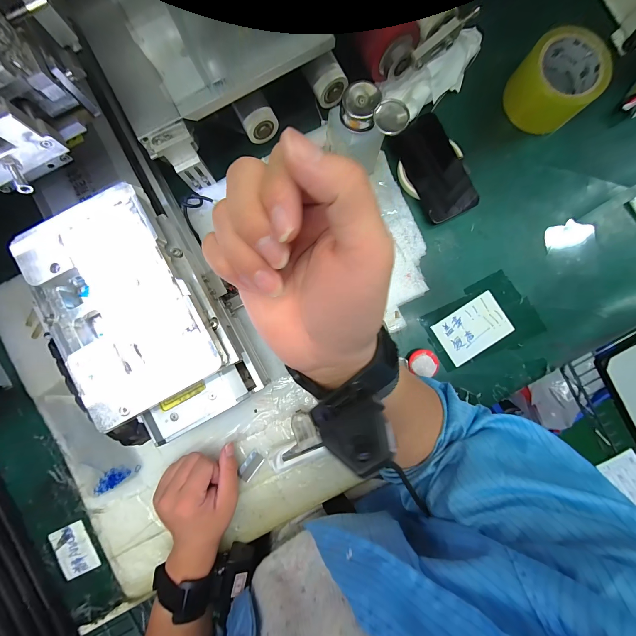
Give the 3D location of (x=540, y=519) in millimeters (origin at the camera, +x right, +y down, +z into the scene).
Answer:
(146, 133, 181)

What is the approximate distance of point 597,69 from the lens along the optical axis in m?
0.343

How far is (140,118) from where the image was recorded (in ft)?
0.954

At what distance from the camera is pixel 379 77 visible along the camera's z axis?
1.119 ft

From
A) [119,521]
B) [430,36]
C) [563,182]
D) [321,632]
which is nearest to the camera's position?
[321,632]

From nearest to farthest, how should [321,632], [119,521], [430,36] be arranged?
[321,632] < [430,36] < [119,521]

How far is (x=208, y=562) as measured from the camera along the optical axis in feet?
1.027

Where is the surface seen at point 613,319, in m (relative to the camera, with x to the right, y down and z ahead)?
(0.402, 0.003, 0.375)

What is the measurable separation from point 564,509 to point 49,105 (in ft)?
1.595

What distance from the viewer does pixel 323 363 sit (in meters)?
0.156

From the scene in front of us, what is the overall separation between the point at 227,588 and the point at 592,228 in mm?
657

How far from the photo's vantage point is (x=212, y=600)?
0.314 meters

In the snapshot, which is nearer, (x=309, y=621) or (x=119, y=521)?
(x=309, y=621)

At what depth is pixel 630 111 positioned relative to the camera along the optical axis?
0.371 meters

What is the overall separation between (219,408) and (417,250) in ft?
1.021

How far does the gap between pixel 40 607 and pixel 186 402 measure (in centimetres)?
34.4

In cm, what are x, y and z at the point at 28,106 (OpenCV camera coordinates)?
(-21.9, -16.0, 20.8)

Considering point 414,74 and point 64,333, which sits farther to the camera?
point 414,74

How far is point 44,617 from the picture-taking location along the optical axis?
0.338 meters

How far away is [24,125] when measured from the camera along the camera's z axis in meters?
0.192

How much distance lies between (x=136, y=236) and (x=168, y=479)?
0.271m

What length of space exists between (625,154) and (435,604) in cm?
57.8
